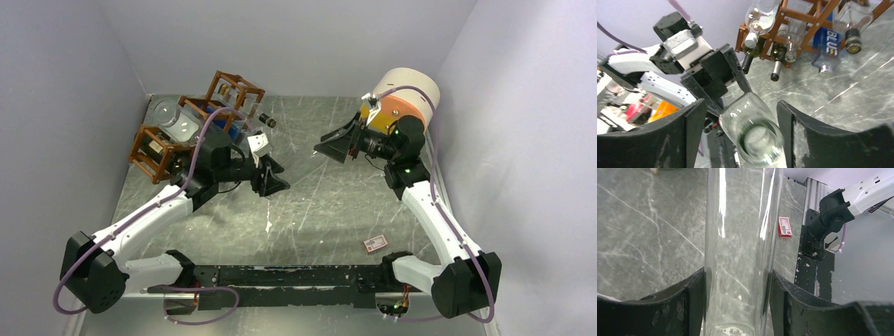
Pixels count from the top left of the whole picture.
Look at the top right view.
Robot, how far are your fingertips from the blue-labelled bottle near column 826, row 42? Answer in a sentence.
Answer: The gap between the jaw tips and the blue-labelled bottle near column 826, row 42 is about 398 mm.
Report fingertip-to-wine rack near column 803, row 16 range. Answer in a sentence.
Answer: From the fingertips, the distance to the wine rack near column 803, row 16 comes to 380 mm.
